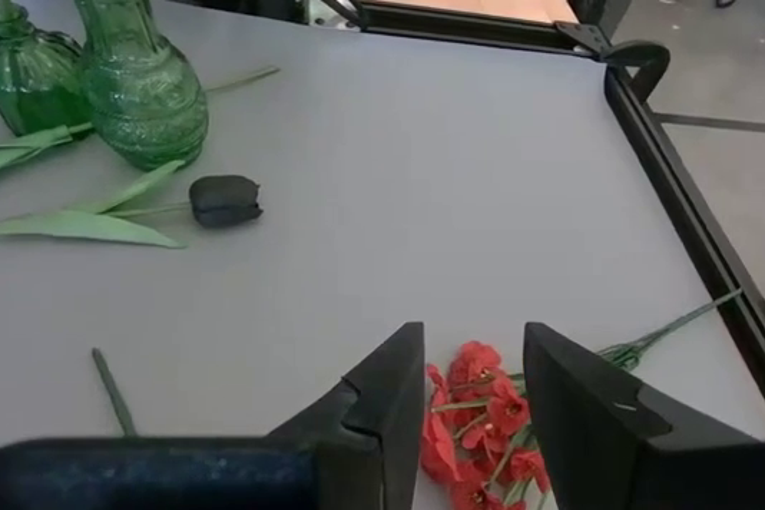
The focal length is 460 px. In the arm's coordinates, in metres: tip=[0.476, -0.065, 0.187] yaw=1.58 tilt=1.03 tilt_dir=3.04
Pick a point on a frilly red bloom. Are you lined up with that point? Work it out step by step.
Frilly red bloom: pixel (480, 417)
Going straight down, the gripper lands at: (391, 497)
Error right in the image ~ 0.046 m
Error up in the image ~ 0.039 m
Image right, in the arm's axes = (cos(yaw), sin(yaw)) = (cos(1.58), sin(1.58)) = (-0.009, 1.000)
Image up, in the arm's axes = (-sin(yaw), cos(yaw)) = (-1.000, -0.009)
Move = error right * image right + error up * image up = 0.046 * (-0.009, 1.000) + 0.039 * (-1.000, -0.009) = (-0.039, 0.046) m
New position = tip + move = (0.476, -0.065) + (-0.039, 0.046) = (0.437, -0.019) m
Length of the move = sqrt((-0.039)**2 + 0.046**2) = 0.060 m
Lined up (within 0.02 m)? 0.060 >= 0.02, so no
